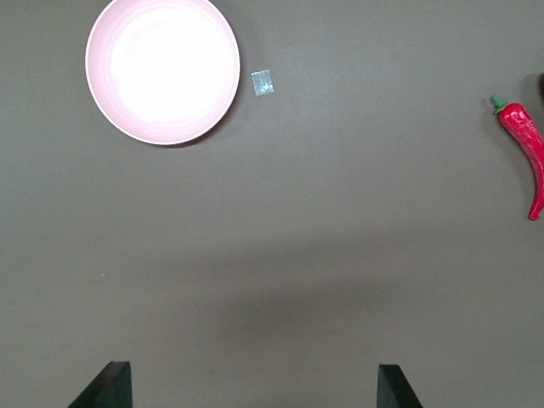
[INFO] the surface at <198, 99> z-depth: 55.4 centimeters
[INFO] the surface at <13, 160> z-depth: 58.5 centimeters
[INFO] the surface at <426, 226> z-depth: 56.7 centimeters
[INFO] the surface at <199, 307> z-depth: 59.6 centimeters
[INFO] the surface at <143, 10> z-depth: 54.1 centimeters
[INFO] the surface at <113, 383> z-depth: 13.5 centimeters
